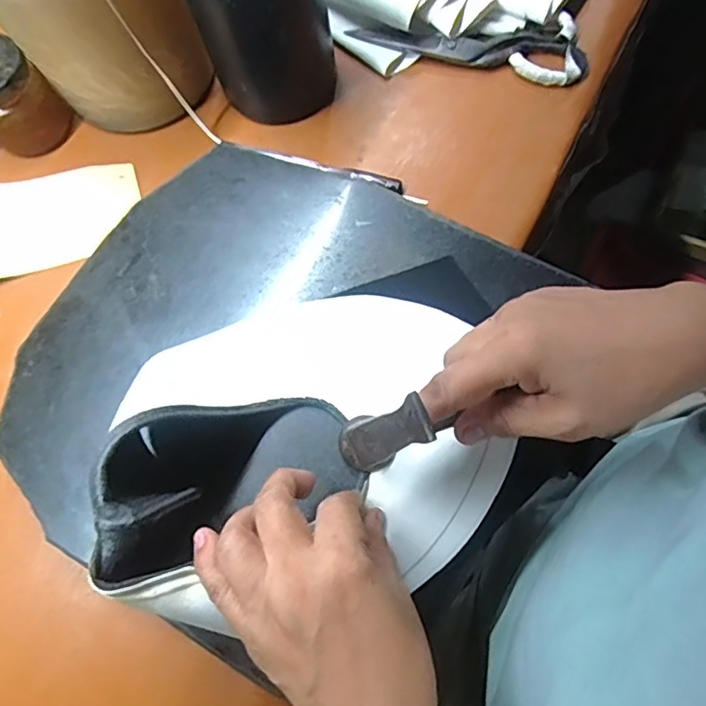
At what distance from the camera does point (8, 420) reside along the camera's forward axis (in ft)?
1.25

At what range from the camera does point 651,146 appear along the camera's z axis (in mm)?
990

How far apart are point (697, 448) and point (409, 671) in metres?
0.20

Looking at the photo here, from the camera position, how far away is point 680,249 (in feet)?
2.29

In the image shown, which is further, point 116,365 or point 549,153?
point 549,153

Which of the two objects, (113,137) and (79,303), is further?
(113,137)

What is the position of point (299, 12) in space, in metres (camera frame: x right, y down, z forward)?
(-0.035, -0.229, 0.388)

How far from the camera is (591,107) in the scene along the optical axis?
0.45m

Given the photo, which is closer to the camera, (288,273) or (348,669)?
(348,669)

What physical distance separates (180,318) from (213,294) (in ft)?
0.09

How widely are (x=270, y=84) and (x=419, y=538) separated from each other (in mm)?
340

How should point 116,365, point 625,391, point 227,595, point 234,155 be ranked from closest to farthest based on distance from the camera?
point 625,391 → point 227,595 → point 116,365 → point 234,155

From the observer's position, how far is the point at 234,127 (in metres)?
0.46

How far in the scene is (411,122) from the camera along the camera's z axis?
1.466 ft

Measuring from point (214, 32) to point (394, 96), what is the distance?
14.3 cm

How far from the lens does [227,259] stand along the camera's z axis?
40.4 centimetres

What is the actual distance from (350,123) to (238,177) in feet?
0.34

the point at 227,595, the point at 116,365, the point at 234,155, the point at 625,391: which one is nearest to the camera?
the point at 625,391

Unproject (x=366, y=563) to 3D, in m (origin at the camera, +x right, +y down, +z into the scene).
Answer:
(0.007, 0.098, 0.261)

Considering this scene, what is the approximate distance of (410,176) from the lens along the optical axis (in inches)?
17.18

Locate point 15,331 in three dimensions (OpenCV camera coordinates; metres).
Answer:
(-0.244, -0.015, 0.425)

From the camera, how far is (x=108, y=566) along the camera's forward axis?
10.68 inches

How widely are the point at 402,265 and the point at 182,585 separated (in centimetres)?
23.9
